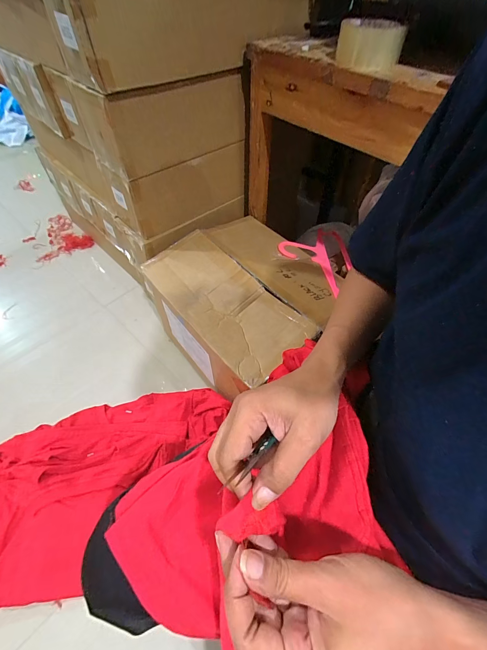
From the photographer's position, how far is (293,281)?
0.68 m

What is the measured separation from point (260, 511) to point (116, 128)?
60.9 cm

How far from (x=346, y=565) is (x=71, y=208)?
1218 millimetres

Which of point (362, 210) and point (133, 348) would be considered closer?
point (362, 210)

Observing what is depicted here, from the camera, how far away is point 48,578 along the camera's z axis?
549 millimetres

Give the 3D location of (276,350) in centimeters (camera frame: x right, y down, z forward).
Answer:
(6.2, 4.8, 56.5)

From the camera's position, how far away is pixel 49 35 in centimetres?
52.2

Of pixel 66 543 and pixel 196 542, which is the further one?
pixel 66 543

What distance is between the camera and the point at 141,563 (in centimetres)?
34.6

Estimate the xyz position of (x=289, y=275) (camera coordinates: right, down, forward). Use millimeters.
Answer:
(105, -113, 689)

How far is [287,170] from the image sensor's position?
973mm

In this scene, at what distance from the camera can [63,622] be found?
53.0 cm

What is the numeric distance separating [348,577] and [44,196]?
60.80 inches

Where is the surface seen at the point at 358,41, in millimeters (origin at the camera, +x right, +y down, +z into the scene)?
(182, -449, 478)

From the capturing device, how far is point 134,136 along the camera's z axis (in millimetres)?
565

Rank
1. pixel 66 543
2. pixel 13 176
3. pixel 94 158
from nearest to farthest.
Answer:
pixel 66 543 → pixel 94 158 → pixel 13 176

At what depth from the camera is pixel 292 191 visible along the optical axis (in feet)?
3.62

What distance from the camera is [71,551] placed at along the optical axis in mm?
566

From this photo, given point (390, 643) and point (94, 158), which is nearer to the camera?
point (390, 643)

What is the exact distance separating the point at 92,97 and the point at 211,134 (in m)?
0.32

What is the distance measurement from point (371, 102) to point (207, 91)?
33.6cm

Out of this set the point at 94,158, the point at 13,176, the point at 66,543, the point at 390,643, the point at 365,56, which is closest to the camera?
the point at 390,643

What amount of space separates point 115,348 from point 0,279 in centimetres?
49.9
